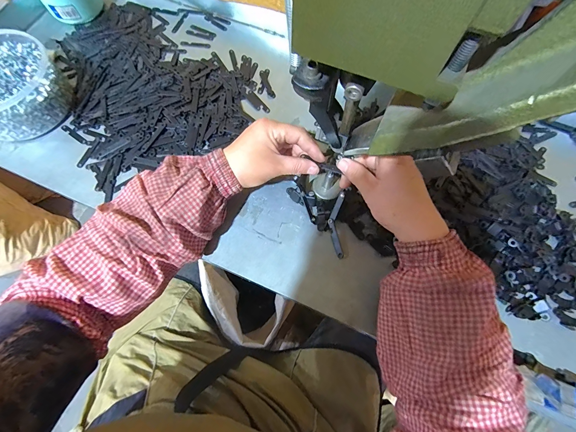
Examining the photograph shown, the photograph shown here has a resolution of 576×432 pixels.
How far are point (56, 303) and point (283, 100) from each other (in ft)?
1.257

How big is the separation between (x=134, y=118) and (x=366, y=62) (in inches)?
15.09

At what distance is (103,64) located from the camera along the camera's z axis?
0.455 m

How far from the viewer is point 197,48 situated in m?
0.473

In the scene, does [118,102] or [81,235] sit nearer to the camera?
[81,235]

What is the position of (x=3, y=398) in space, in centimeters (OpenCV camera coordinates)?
(-20.8, 13.3, 20.0)

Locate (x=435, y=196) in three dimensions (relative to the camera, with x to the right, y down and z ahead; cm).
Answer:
(19.5, -2.5, 36.3)

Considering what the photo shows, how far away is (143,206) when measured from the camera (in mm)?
296

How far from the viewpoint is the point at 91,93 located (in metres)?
0.432

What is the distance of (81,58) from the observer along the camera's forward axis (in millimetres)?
469

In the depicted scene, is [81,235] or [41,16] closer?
[81,235]

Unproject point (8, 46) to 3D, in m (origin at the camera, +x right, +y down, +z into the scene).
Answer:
(-0.410, -0.248, 0.402)

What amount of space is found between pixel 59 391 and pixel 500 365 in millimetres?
383

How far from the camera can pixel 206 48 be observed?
1.542ft

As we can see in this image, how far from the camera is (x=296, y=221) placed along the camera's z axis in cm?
37.0

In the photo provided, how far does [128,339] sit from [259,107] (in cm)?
51.9

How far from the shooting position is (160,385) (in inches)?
16.93

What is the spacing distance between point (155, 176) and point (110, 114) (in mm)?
204

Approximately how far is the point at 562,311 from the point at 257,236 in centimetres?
37.9

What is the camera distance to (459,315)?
24.0 cm

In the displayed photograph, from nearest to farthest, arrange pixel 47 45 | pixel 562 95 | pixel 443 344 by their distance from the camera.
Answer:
pixel 562 95, pixel 443 344, pixel 47 45

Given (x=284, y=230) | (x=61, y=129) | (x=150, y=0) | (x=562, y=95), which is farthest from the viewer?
(x=150, y=0)

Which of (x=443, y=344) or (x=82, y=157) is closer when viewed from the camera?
(x=443, y=344)
